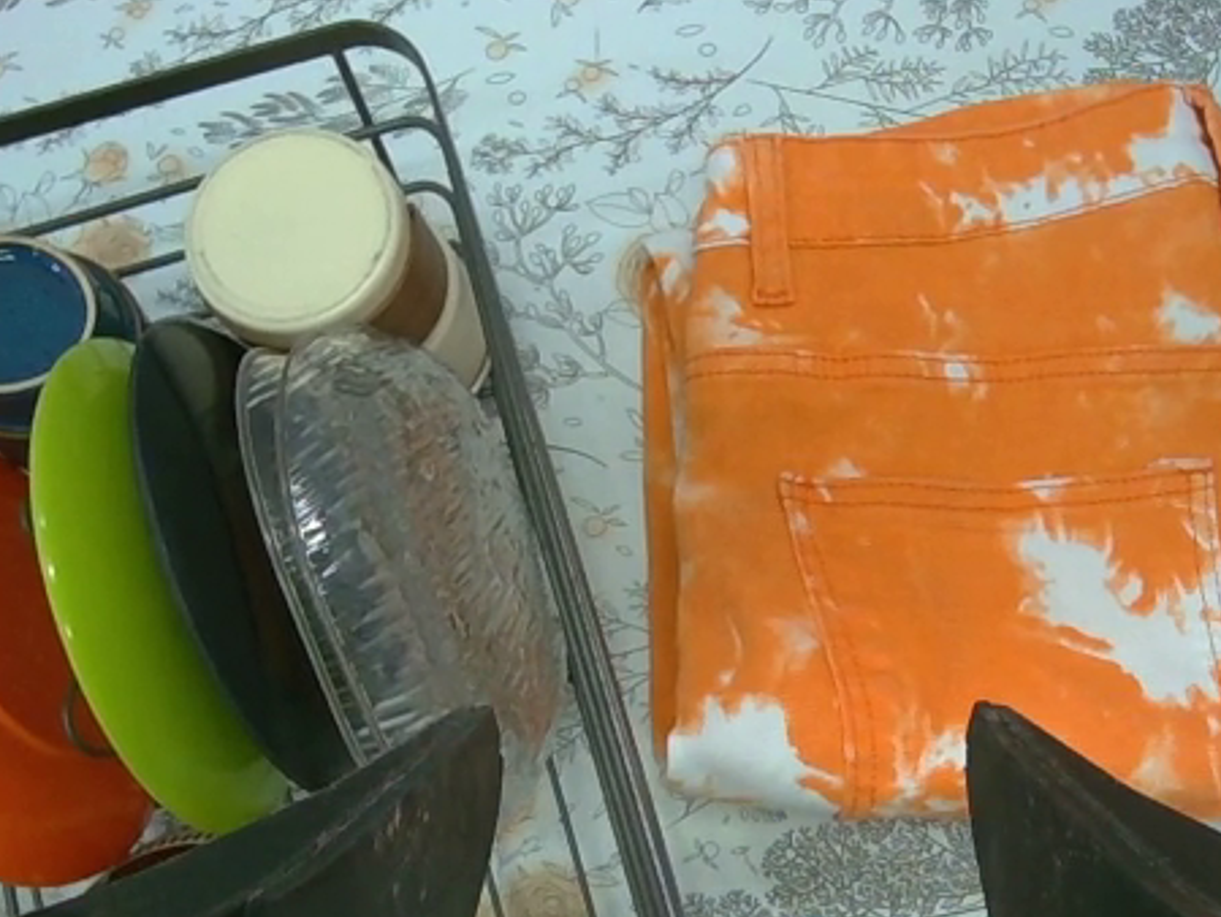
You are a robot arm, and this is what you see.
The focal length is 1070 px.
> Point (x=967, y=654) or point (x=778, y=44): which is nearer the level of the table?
point (x=778, y=44)
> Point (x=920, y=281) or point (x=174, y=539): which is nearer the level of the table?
point (x=920, y=281)
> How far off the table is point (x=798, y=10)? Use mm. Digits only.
0
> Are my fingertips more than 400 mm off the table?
No.
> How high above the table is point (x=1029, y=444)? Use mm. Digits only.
41
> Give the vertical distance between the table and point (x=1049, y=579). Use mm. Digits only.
47
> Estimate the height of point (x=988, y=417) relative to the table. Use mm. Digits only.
40
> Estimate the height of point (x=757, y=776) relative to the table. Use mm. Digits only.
85
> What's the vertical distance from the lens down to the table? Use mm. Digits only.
392
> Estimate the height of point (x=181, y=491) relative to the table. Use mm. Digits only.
139
